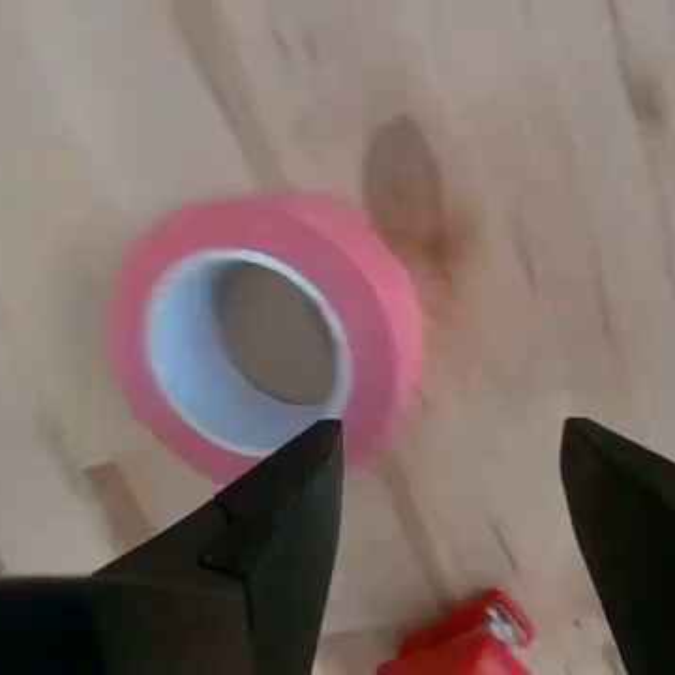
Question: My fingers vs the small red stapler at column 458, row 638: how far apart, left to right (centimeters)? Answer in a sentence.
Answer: Lining my fingers up with the small red stapler at column 458, row 638 takes a sideways move of 0.4 cm to the right.

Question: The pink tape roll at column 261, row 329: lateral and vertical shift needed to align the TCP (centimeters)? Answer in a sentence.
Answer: To face the pink tape roll at column 261, row 329 head-on, the hand should translate 4.3 cm to the left and 0.7 cm up.

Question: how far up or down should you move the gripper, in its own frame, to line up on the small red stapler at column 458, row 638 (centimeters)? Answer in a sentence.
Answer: To line the gripper up with the small red stapler at column 458, row 638 in its own frame, it must move 6.3 cm down.

